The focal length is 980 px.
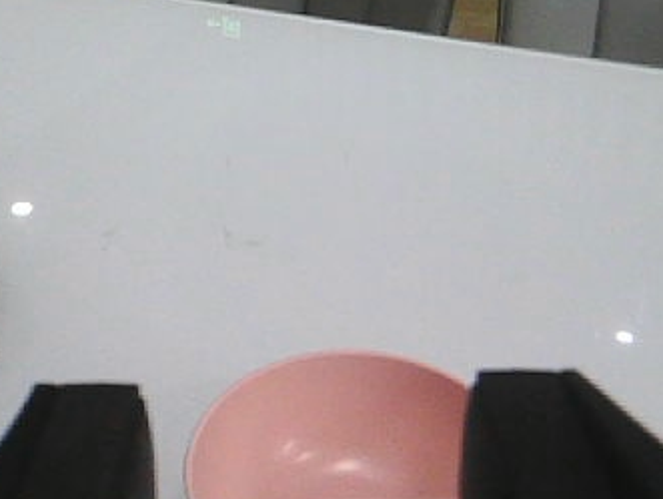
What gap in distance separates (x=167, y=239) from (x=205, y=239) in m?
0.024

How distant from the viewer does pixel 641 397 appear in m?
0.513

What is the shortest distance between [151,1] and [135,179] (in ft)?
1.173

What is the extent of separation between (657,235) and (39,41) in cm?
55.2

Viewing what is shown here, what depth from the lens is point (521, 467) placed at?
10.3 cm

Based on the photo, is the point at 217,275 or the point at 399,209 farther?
the point at 399,209

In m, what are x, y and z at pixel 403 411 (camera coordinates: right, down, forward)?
(0.030, 0.069, 0.428)

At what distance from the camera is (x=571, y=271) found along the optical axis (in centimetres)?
60.3

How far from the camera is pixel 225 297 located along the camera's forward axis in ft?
1.851

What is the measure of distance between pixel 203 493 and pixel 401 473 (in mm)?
99

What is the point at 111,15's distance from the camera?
0.929 m

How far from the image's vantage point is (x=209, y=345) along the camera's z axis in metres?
0.528

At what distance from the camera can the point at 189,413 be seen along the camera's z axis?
1.582ft

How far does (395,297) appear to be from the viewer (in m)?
0.573

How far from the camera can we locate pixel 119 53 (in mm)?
855

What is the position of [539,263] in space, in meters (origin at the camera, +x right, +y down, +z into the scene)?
(0.126, 0.008, 0.609)

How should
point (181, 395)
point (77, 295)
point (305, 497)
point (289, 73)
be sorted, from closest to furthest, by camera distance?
point (305, 497) < point (181, 395) < point (77, 295) < point (289, 73)

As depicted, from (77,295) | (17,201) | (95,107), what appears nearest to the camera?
(77,295)

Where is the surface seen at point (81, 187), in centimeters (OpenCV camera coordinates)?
(-16.9, -4.2, 65.8)

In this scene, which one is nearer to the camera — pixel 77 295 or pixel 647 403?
pixel 647 403

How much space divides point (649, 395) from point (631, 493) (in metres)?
0.448

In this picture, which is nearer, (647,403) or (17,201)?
(647,403)

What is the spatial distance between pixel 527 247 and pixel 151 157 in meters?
0.269
